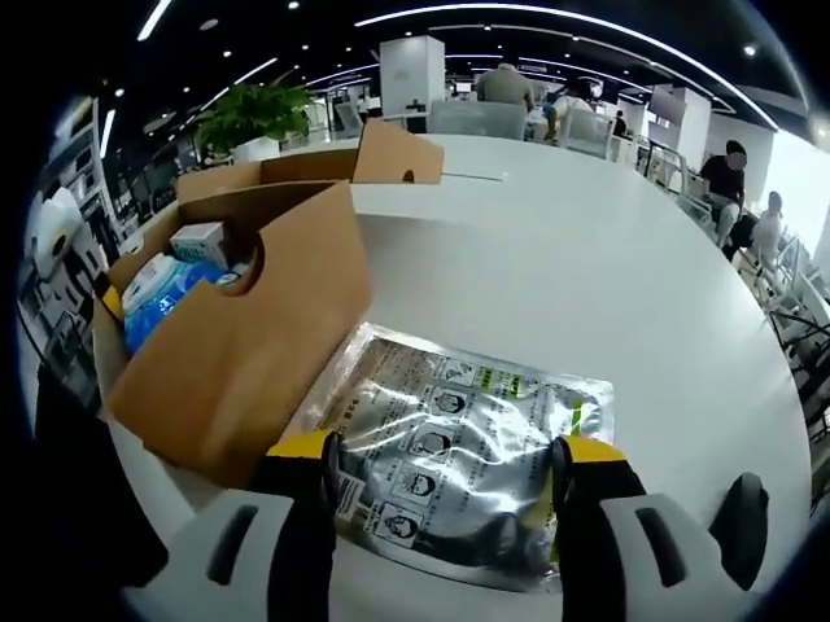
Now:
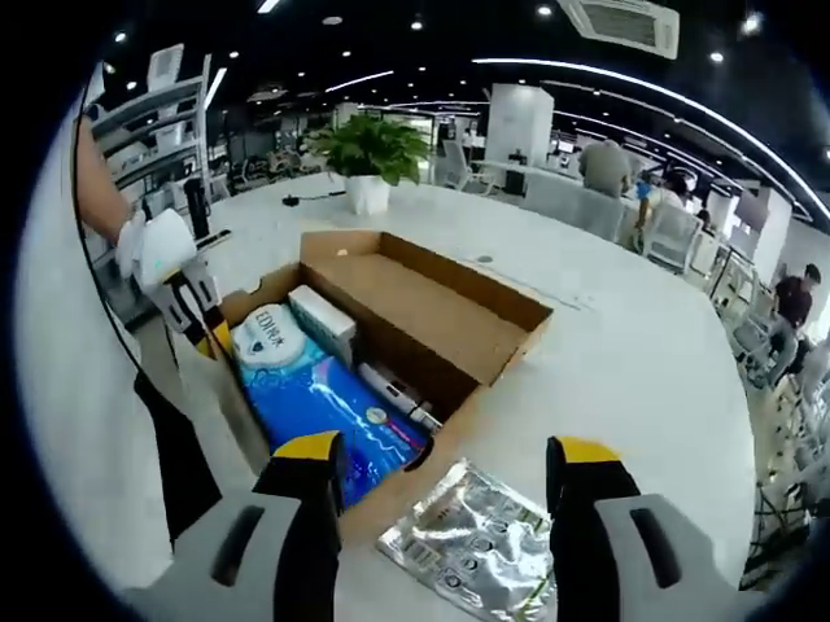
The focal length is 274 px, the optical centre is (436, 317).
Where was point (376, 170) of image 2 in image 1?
[261, 130]
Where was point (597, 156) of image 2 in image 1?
[493, 80]
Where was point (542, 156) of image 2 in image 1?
[440, 100]
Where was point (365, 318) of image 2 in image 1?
[228, 210]
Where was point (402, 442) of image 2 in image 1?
hidden
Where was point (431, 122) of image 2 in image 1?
[324, 99]
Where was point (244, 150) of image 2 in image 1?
[147, 187]
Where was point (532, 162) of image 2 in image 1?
[430, 107]
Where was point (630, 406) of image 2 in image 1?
[582, 240]
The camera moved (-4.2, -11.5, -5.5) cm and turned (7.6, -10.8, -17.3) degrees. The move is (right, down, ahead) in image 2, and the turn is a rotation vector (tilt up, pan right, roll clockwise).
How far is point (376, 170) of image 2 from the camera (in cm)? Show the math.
Match in image 1: (261, 130)
Lens distortion: too large to triangulate
Estimated depth ≈ 70.7 cm
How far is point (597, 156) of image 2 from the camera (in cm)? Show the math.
Match in image 1: (493, 80)
Lens distortion: too large to triangulate
Estimated depth ≈ 190.1 cm
